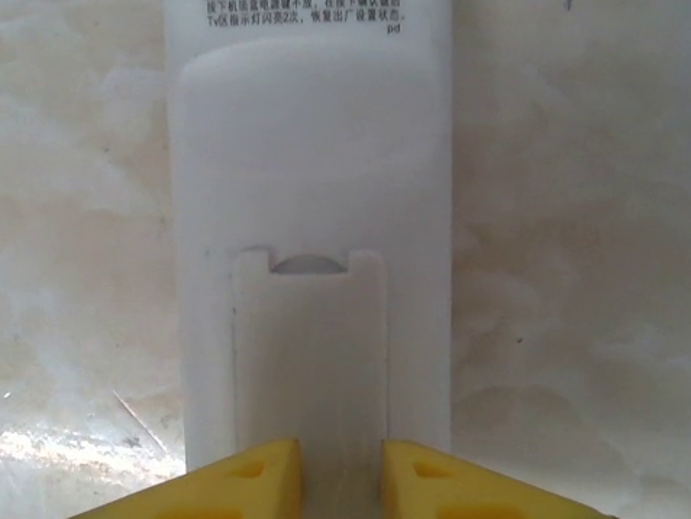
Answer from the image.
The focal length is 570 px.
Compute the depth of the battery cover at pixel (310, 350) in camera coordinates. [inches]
3.7 inches
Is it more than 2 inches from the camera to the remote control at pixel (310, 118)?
Yes
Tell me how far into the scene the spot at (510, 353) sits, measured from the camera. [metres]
0.115 metres
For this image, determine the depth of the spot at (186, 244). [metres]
0.097 metres
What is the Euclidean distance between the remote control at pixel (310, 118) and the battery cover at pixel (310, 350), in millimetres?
38 millimetres
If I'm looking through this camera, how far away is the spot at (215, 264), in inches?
3.7 inches
